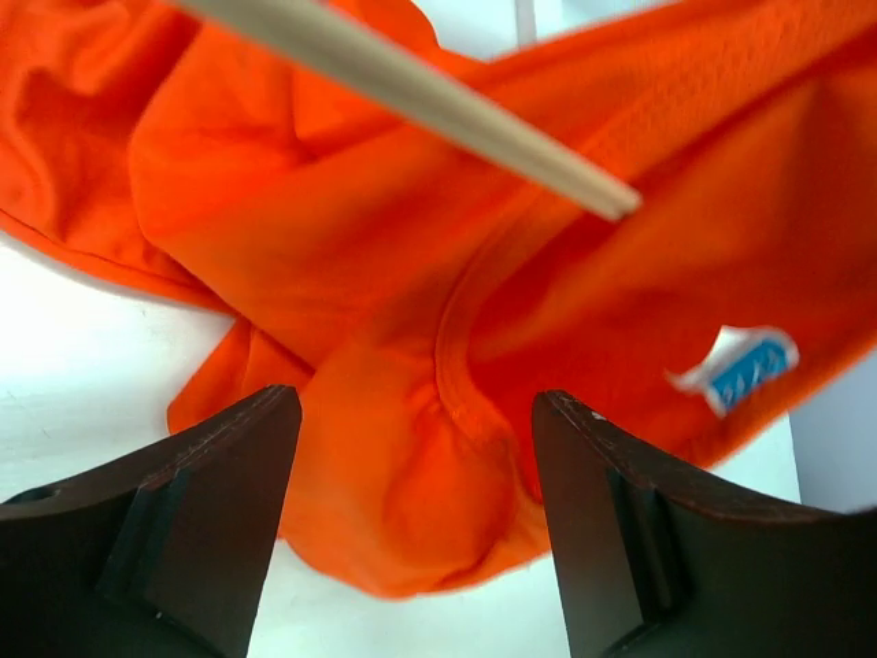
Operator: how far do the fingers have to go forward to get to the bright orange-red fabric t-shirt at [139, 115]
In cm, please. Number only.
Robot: 14.2
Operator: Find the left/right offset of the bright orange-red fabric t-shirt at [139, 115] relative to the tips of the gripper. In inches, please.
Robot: 4.9 left
